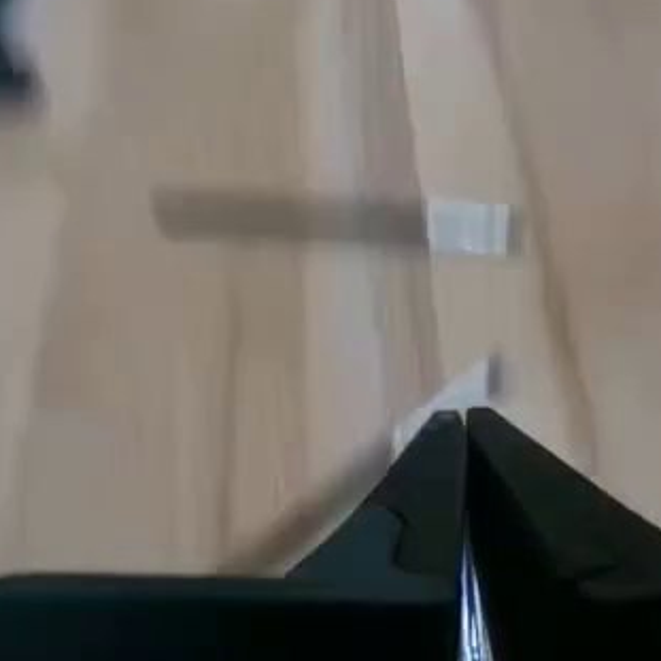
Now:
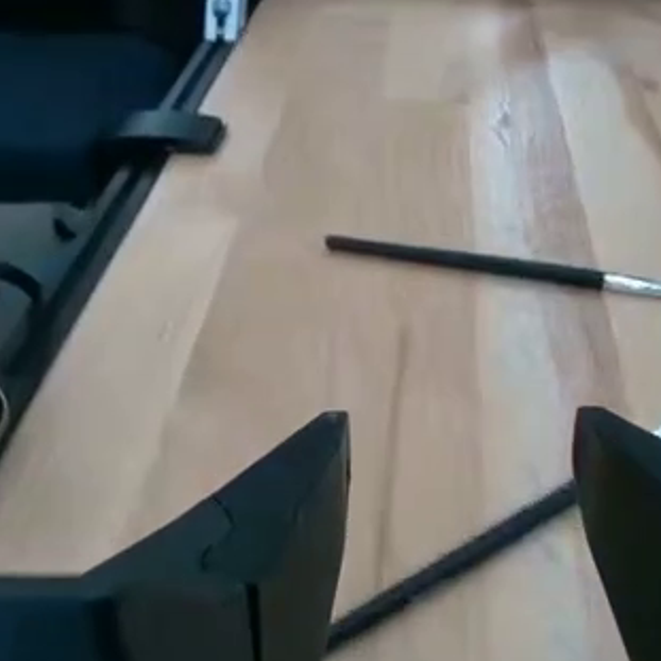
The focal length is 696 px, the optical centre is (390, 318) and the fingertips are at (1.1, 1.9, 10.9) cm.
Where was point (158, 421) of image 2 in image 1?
[9, 456]
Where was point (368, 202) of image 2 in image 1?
[200, 145]
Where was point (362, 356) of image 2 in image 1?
[201, 338]
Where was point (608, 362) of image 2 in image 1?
[425, 316]
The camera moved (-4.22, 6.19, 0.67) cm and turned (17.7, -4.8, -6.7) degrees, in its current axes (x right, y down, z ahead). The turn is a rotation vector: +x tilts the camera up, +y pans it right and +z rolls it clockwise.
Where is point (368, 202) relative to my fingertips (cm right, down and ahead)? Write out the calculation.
In image 1: (200, 145)
Lens distortion: small
With the camera's turn undone = (200, 145) rotated by (-17.7, 4.8, 6.7) degrees = (275, 348)
Parallax in y = 348 − 202 = 146 px
Pixels from centre = 348 − 318 = 30 px
Depth = (focal length × move down − pixels from centre × move ahead) / parallax = (696 × 6.19 − 30 × 0.67) / 146 = (4308.24 − 20.1) / 146 = 4288.14 / 146 = 29.4 cm
Right of the camera = (x − centre x) × depth / focal length = (368 − 390) × 29.4 / 696 = -0.9 cm
Down from the camera = (y − centre y) × depth / focal length = (202 − 318) × 29.4 / 696 = -4.9 cm
Offset = (right, down, depth) − fingertips = (-0.9, -4.9, 29.4) − (1.1, 1.9, 10.9) = (-2.0, -6.8, 18.5) cm
Between the fingers? no
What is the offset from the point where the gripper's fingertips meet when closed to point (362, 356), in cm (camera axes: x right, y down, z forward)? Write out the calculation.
In image 1: (201, 338)
Lens distortion: small
With the camera's turn undone = (201, 338) rotated by (-17.7, 4.8, 6.7) degrees = (240, 539)
Parallax in y = 539 − 356 = 183 px
Pixels from centre = 539 − 318 = 221 px
Depth = (focal length × move down − pixels from centre × move ahead) / parallax = (696 × 6.19 − 221 × 0.67) / 183 = (4308.24 − 148.07) / 183 = 4160.17 / 183 = 22.7 cm
Right of the camera = (x − centre x) × depth / focal length = (362 − 390) × 22.7 / 696 = -0.9 cm
Down from the camera = (y − centre y) × depth / focal length = (356 − 318) × 22.7 / 696 = 1.2 cm
Offset = (right, down, depth) − fingertips = (-0.9, 1.2, 22.7) − (1.1, 1.9, 10.9) = (-2.0, -0.7, 11.8) cm
Between the fingers? no
